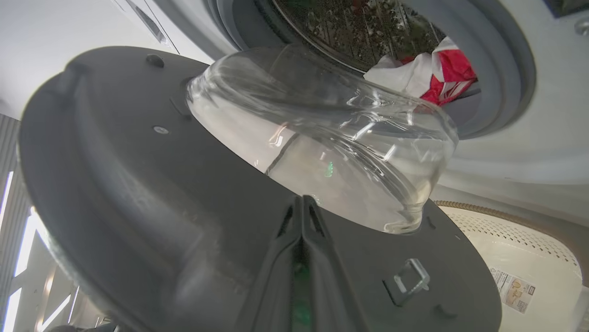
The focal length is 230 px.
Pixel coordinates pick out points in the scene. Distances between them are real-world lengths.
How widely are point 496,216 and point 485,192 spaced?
7.4cm

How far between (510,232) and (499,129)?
0.28 metres

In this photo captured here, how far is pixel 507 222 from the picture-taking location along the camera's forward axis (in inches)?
14.23

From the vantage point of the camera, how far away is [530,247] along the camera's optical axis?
1.288ft

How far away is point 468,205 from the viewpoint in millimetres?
419

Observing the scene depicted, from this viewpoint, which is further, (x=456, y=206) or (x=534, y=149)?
(x=456, y=206)

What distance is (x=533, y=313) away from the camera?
36.5 cm

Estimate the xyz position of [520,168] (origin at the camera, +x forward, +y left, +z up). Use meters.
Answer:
(0.270, -0.283, -0.003)

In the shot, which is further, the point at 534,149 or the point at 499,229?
the point at 499,229

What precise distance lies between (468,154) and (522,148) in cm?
8.8

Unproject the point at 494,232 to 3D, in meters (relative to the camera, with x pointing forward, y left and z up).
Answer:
(0.435, -0.399, -0.131)

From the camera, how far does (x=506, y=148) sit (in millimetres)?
253

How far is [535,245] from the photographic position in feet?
1.21

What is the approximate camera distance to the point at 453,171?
407mm

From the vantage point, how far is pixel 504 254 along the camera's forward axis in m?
0.44

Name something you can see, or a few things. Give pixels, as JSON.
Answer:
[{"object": "metal latch hook", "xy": [412, 276]}]

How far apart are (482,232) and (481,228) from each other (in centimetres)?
1.9

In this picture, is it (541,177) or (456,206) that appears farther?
(456,206)
